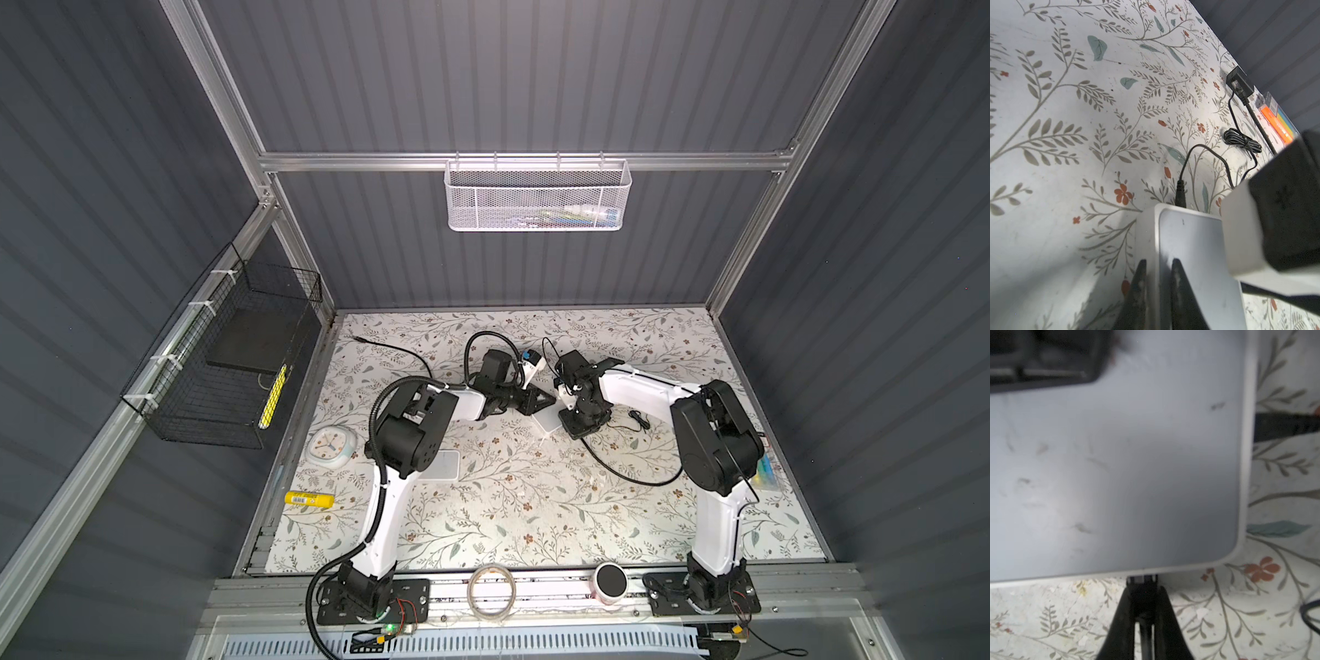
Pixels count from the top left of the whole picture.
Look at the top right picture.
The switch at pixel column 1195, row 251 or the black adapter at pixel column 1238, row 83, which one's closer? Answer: the switch
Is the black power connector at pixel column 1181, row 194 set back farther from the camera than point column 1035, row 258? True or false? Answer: true
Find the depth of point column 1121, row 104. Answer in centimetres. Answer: 16.0cm
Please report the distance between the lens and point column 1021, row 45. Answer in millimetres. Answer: 127mm
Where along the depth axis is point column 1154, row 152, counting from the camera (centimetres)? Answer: 16.0cm
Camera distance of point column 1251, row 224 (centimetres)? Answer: 6.0cm
